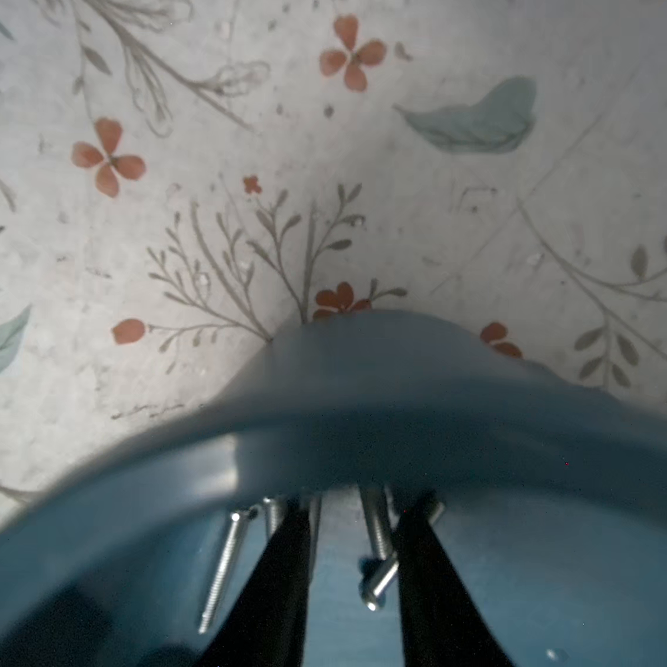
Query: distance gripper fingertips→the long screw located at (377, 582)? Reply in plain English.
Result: Straight-line range from the fingertips to the long screw located at (377, 582): 1.9 centimetres.
